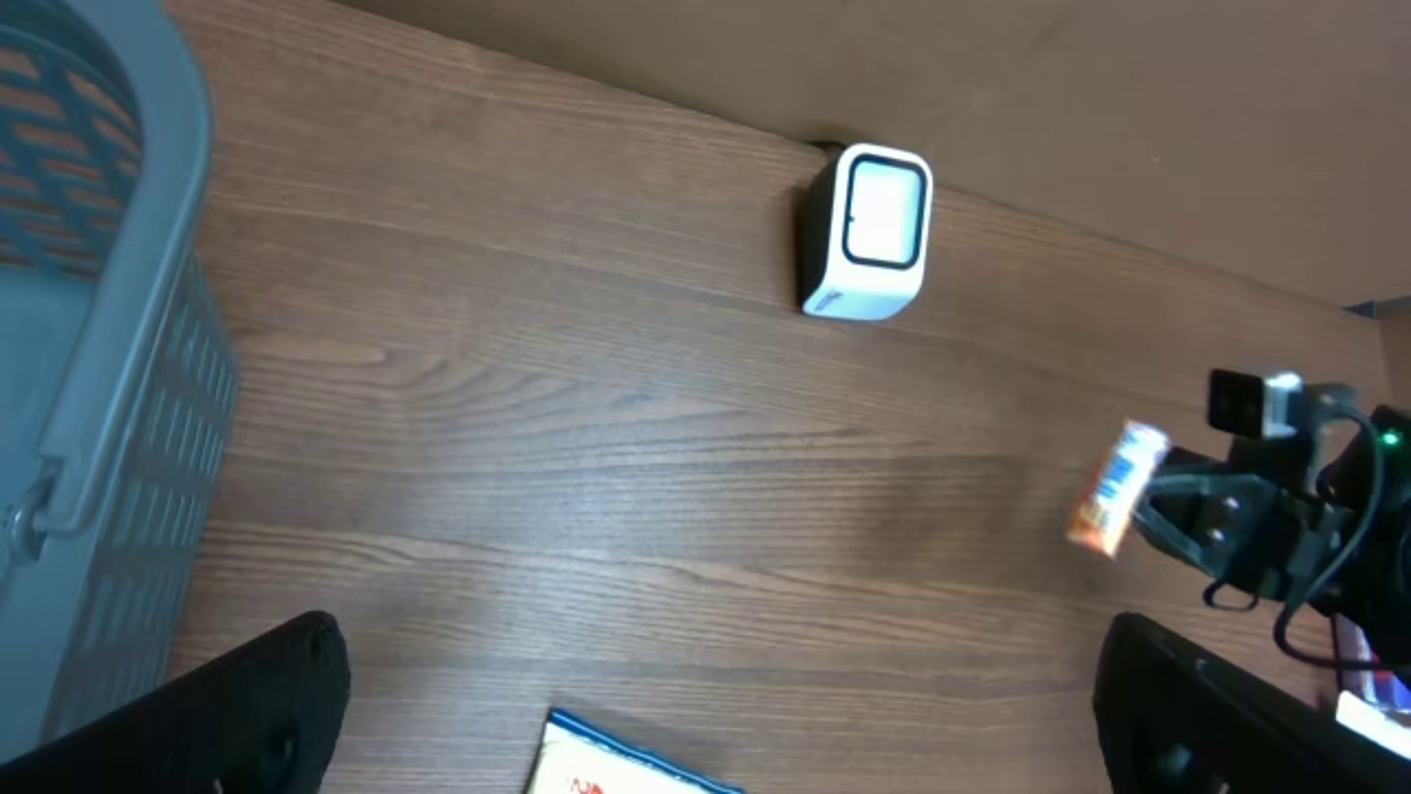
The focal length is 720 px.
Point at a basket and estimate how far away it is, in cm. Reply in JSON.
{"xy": [115, 342], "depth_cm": 20.1}
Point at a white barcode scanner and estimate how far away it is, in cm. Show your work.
Location: (865, 212)
Edge pixels: (854, 318), (871, 144)
Size in pixels = sqrt((871 - 854)**2 + (318 - 144)**2) = 175 px
True size ~ 13.6 cm
Depth = focal length * true size / size in pixels = 720 * 13.6 / 175 = 56.0 cm
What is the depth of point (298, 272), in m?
0.47
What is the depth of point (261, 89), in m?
0.48
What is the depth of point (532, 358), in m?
0.51
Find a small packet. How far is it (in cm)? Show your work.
Location: (1099, 521)
Edge pixels: (1089, 545), (1148, 426)
Size in pixels = sqrt((1148 - 1089)**2 + (545 - 426)**2) = 133 px
True size ~ 7.7 cm
Depth = focal length * true size / size in pixels = 720 * 7.7 / 133 = 41.7 cm
